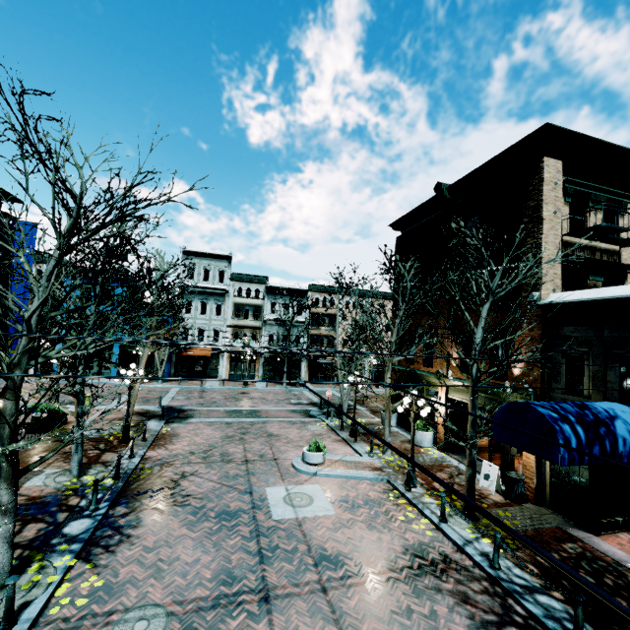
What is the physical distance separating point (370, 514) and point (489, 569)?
3.56 metres

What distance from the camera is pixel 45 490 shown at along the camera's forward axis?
407 inches

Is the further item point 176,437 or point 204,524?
point 176,437

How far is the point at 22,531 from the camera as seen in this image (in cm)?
833

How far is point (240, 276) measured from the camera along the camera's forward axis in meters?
36.4

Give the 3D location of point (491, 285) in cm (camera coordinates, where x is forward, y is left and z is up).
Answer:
(1062, -596, 98)

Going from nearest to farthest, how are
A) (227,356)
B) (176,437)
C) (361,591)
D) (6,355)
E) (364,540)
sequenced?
(6,355) → (361,591) → (364,540) → (176,437) → (227,356)

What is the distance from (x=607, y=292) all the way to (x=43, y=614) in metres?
16.2

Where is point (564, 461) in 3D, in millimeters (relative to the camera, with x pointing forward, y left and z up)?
(7344, -5818, -3408)

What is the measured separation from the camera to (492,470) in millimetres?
12344

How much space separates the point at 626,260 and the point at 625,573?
11.6 metres

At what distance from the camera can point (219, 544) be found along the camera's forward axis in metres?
8.45

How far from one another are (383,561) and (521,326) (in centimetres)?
990

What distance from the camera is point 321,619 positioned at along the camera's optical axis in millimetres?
6426

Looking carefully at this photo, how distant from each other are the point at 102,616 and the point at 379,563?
6.17 metres

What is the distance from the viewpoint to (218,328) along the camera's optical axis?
35375 millimetres

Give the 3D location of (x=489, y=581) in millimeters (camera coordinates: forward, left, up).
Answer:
(7785, -4318, -6581)

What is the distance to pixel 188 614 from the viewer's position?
6.34 m

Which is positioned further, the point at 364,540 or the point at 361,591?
the point at 364,540

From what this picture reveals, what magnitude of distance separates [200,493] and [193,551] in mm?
3006

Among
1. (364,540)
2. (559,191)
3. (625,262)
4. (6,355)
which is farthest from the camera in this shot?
(625,262)

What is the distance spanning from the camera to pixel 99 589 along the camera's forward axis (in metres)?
6.81

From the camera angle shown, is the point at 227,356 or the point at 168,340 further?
the point at 227,356
